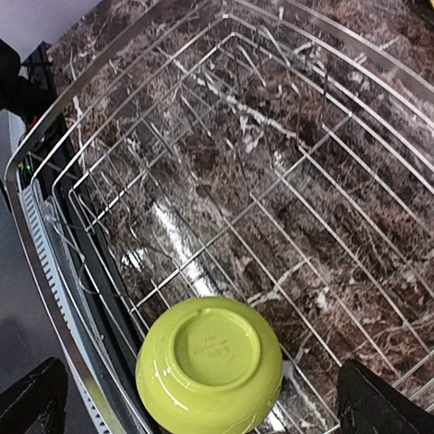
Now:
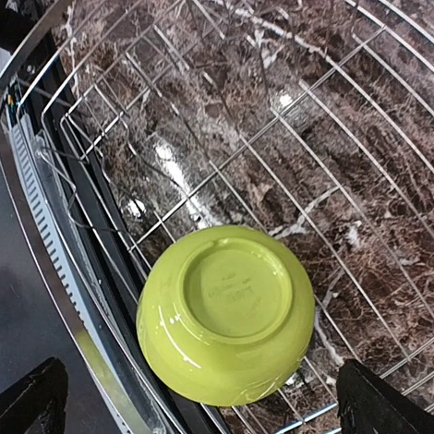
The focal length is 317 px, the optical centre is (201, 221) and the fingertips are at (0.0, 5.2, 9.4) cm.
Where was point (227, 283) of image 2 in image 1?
[209, 343]
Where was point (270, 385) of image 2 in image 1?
[247, 425]
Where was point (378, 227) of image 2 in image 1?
[343, 292]
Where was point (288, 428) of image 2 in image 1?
out of view
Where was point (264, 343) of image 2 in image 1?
[238, 390]
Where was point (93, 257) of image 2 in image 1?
[97, 316]
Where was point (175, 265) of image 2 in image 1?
[167, 329]
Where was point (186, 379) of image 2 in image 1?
[177, 419]
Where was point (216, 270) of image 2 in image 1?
[200, 333]
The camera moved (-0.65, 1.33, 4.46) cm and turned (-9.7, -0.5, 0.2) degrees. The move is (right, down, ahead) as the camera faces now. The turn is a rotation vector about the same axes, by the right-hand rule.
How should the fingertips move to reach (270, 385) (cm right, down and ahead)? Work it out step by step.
Match in image 1: (247, 425)
Lens distortion: too large to triangulate
Depth ≈ 14.9 cm
Right of the camera ≈ 3.6 cm
Down from the camera ≈ 8.6 cm
Offset = (right, down, depth) - fingertips = (3.6, 8.6, 14.9) - (0.0, 5.2, 9.4) = (3.6, 3.4, 5.5) cm
If I closed now, would that point be between the fingertips? no
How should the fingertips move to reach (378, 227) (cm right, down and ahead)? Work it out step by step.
Match in image 1: (343, 292)
Lens distortion: too large to triangulate
Depth ≈ 20.7 cm
Right of the camera ≈ 12.9 cm
Down from the camera ≈ 0.4 cm
Offset = (right, down, depth) - fingertips = (12.9, 0.4, 20.7) - (0.0, 5.2, 9.4) = (12.9, -4.8, 11.3) cm
If I closed now, would that point be between the fingertips? no
